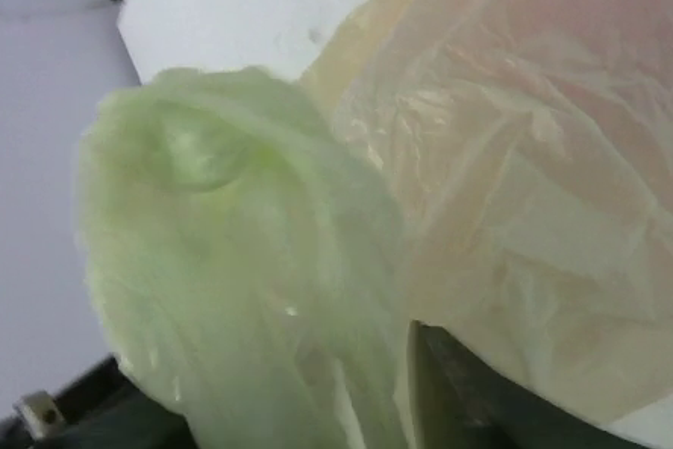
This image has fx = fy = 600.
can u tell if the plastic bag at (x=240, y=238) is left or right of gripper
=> left
